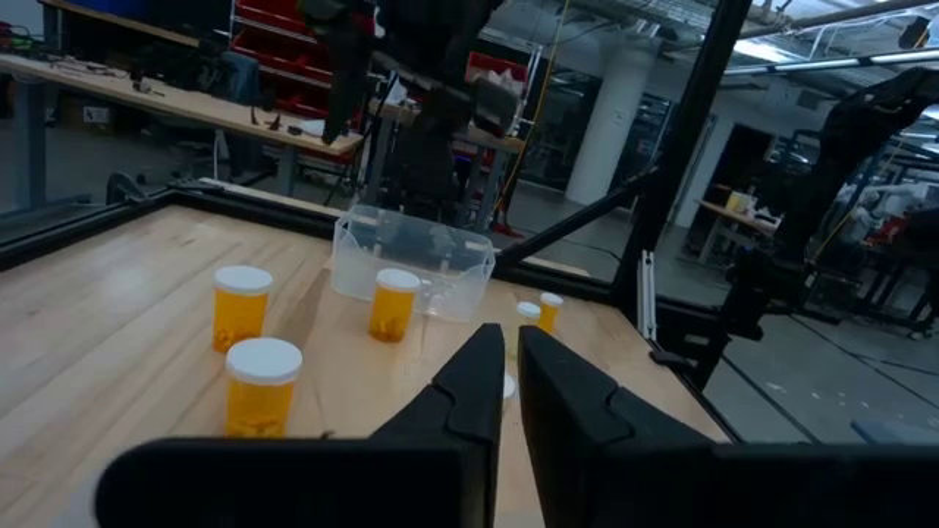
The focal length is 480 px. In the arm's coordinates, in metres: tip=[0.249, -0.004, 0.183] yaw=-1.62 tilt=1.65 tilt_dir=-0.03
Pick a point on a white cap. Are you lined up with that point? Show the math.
White cap: at (266, 360)
Spot straight below the gripper: below the picture
Gap right in the picture ≈ -0.111 m
Gap up in the picture ≈ 0.168 m
Picture right, in the arm's axes = (cos(yaw), sin(yaw)) = (cos(-1.62), sin(-1.62)) = (-0.049, -0.999)
Picture up, in the arm's axes = (-sin(yaw), cos(yaw)) = (0.999, -0.049)
Move = gap right × picture right + gap up × picture up = -0.111 × (-0.049, -0.999) + 0.168 × (0.999, -0.049) = (0.173, 0.103) m
New position = tip + move = (0.249, -0.004) + (0.173, 0.103) = (0.422, 0.099) m
Distance to move = √(0.173² + 0.103²) = 0.201 m
Lined up (within 0.02 m)? 0.201 ≥ 0.02, so no
